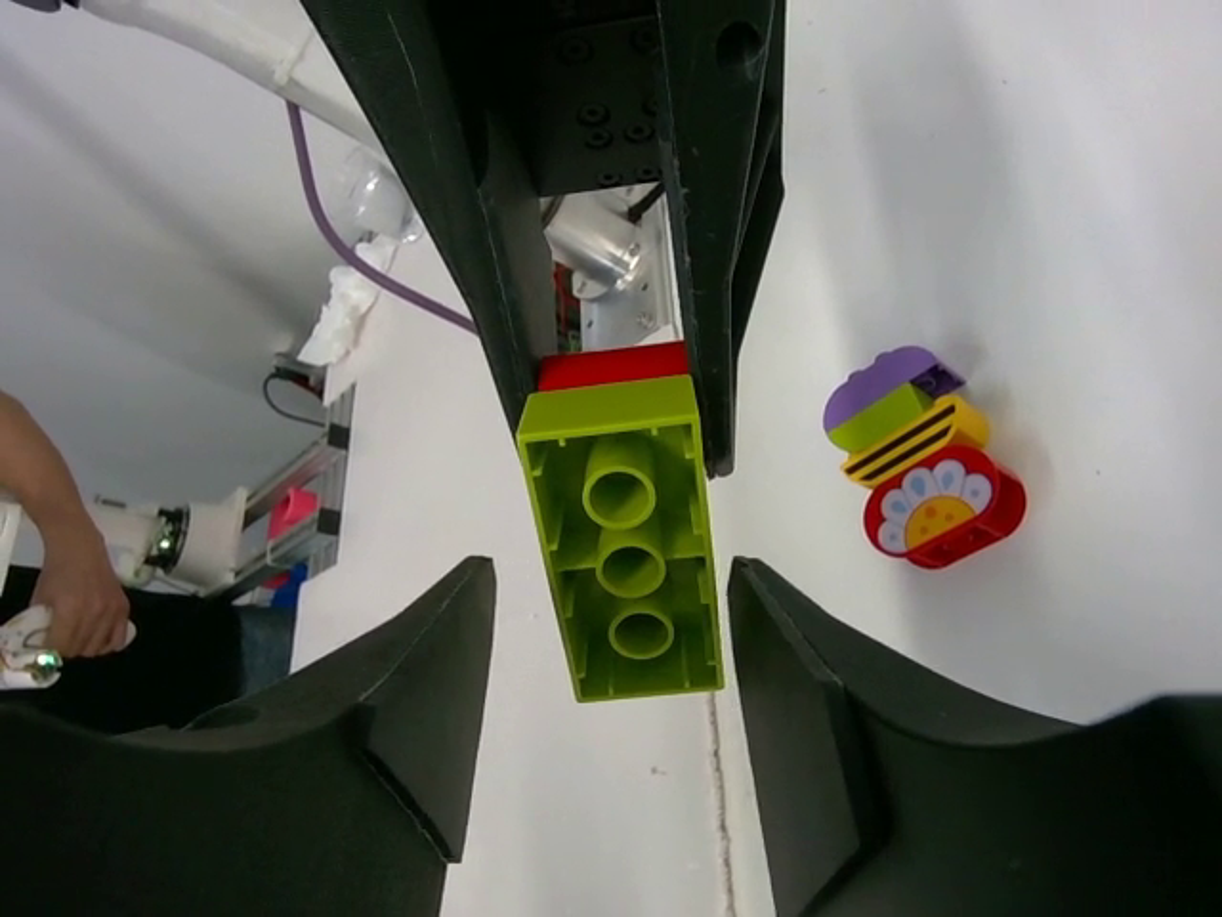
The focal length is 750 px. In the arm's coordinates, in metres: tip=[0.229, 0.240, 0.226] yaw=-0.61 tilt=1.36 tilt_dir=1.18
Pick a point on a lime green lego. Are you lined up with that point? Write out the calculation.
Lime green lego: pixel (613, 453)
Where the gripper would land, going straight down: (610, 576)
Gap right in the image ≈ 0.019 m
Gap up in the image ≈ 0.015 m
Image right, in the arm's axes = (cos(yaw), sin(yaw)) = (cos(-0.61), sin(-0.61)) = (0.820, -0.573)
Image up, in the arm's axes = (-sin(yaw), cos(yaw)) = (0.573, 0.820)
Move = gap right × image right + gap up × image up = 0.019 × (0.820, -0.573) + 0.015 × (0.573, 0.820) = (0.024, 0.001) m
Goal = tip + move = (0.229, 0.240) + (0.024, 0.001) = (0.253, 0.241) m
Length of the move = √(0.024² + 0.001²) = 0.024 m
Lined up (within 0.02 m)? 0.024 ≥ 0.02, so no
